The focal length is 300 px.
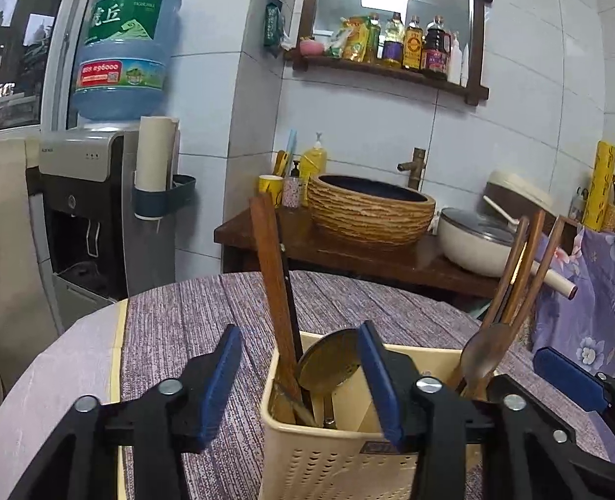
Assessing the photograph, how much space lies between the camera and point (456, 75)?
83.2 cm

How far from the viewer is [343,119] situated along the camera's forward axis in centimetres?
104.2

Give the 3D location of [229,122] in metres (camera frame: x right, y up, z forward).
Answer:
(-0.204, 0.337, 0.727)

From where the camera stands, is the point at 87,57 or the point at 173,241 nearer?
the point at 87,57

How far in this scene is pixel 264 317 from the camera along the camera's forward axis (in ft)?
1.433

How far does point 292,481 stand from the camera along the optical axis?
0.139 metres

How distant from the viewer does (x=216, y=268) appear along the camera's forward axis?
88.8 centimetres

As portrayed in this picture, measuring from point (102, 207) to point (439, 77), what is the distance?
107.4cm

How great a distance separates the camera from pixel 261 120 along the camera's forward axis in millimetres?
936

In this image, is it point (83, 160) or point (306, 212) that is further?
point (306, 212)

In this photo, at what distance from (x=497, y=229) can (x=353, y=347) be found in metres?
0.749

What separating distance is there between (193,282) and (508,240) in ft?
2.374

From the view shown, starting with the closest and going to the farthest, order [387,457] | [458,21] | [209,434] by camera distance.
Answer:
[209,434]
[387,457]
[458,21]

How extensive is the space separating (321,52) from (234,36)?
0.376 m

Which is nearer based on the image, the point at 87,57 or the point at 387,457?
the point at 387,457

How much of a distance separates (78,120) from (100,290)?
53.4 cm

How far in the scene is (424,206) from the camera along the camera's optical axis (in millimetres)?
739

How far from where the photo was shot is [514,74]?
2.726 ft

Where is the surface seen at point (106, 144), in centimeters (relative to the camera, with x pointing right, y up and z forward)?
(-41.7, 22.0, 49.4)

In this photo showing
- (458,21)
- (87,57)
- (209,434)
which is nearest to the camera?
(209,434)

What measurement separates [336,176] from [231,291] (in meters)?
0.629

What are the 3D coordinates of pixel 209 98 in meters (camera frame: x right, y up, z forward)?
(-0.261, 0.411, 0.709)

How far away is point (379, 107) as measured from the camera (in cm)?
100.2
